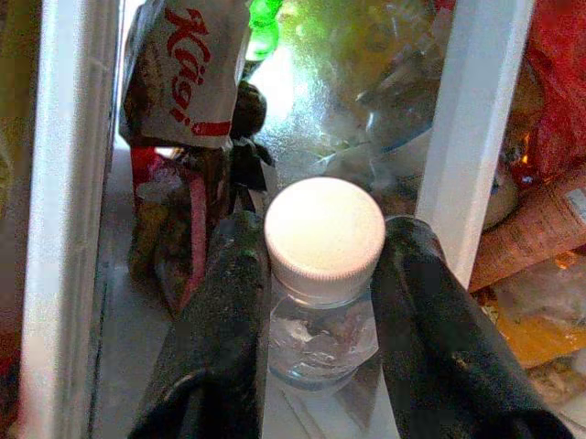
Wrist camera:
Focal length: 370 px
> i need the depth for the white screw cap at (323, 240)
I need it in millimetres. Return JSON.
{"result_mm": 83}
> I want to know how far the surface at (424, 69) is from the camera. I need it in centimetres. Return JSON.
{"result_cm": 31}
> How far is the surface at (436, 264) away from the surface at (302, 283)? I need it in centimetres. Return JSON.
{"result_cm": 3}
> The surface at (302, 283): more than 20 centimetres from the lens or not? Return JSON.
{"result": false}
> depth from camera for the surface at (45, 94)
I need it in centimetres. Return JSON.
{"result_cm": 10}
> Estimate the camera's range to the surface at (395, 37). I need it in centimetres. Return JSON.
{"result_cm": 33}
